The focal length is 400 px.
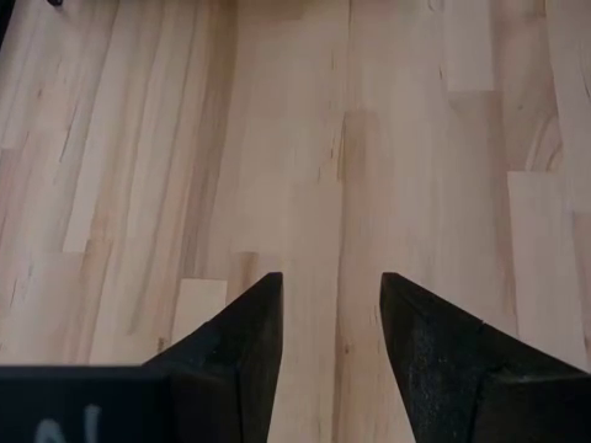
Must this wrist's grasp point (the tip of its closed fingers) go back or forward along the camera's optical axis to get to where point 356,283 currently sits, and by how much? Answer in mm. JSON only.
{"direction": "forward", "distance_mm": 214}

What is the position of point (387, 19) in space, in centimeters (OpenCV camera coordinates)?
(9.0, -20.0, 39.2)

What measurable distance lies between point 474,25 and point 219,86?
25.3cm

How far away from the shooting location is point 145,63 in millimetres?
416

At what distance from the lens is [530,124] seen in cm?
34.2

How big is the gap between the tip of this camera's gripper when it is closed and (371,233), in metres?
0.230

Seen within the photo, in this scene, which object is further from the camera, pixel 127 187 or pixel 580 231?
pixel 127 187

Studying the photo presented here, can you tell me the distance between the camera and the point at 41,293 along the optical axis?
35.8cm

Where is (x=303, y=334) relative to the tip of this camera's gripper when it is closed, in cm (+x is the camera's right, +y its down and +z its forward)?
(-0.6, 7.0, 20.9)

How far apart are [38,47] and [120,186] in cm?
20.9

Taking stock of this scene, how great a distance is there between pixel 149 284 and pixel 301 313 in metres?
0.135

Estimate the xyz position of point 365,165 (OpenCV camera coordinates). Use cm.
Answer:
(6.1, -4.9, 35.1)

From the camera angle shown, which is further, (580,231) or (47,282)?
(47,282)

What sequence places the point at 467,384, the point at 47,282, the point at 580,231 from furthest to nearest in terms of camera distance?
the point at 47,282, the point at 580,231, the point at 467,384

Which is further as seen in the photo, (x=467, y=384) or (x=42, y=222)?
(x=42, y=222)

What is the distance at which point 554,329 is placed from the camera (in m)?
0.294

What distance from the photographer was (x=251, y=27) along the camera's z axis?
1.347 ft

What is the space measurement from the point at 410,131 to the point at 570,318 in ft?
0.643

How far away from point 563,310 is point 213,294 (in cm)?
27.6

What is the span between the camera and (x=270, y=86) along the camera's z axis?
1.271 feet

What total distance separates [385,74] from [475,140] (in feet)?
0.340

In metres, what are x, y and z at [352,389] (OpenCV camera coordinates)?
(0.044, 0.128, 0.301)

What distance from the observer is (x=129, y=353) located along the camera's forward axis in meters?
0.332

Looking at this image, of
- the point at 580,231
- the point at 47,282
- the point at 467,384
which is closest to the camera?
the point at 467,384

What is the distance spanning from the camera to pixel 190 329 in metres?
0.331

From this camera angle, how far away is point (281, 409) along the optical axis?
304mm

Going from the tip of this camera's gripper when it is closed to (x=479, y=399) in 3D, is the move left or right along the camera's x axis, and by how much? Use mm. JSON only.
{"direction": "right", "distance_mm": 16}
